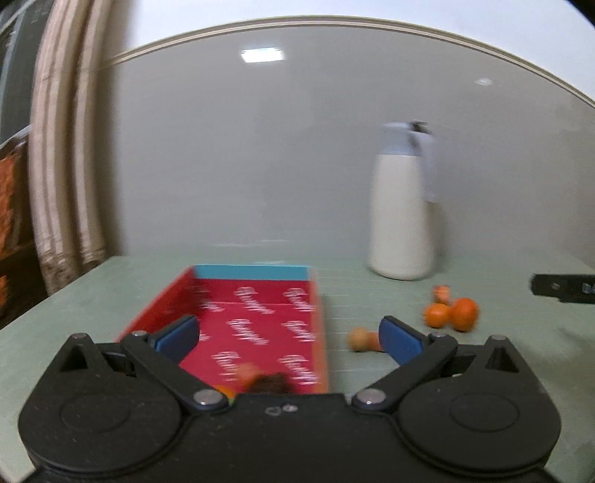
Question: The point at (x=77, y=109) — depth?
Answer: approximately 45.4 cm

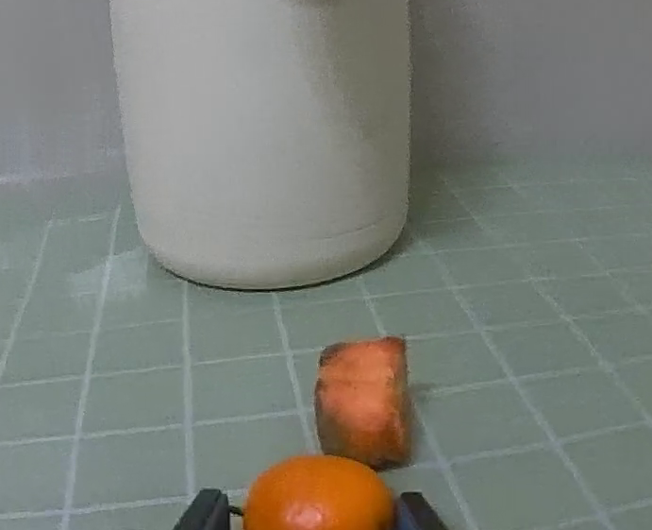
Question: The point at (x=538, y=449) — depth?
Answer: approximately 20.2 cm

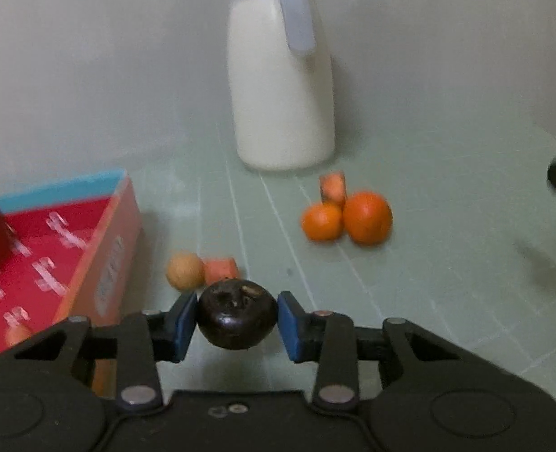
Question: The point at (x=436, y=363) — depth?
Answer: approximately 7.1 cm

